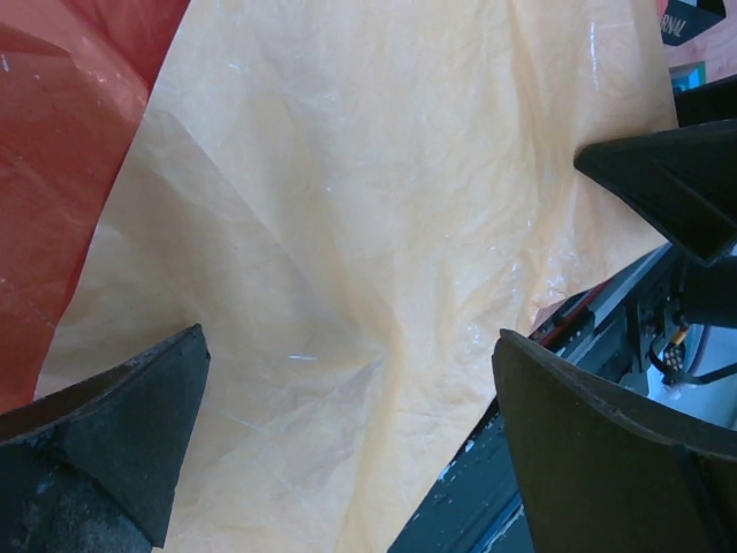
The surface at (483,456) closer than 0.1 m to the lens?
no
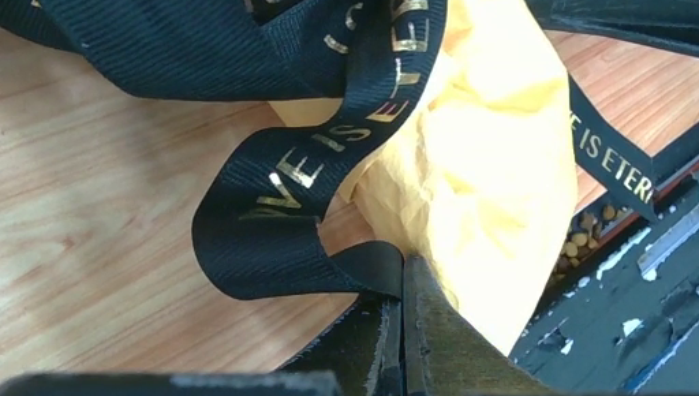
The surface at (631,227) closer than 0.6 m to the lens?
yes
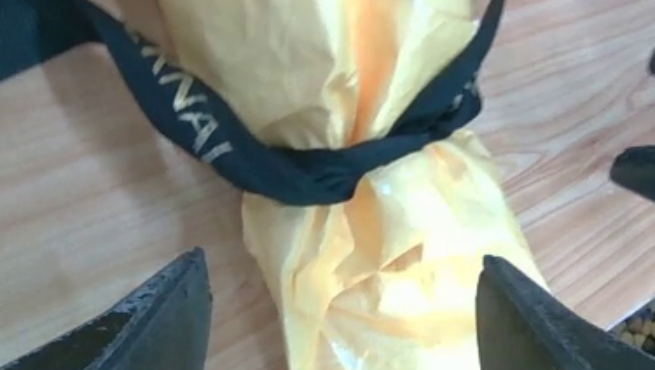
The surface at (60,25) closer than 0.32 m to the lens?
yes
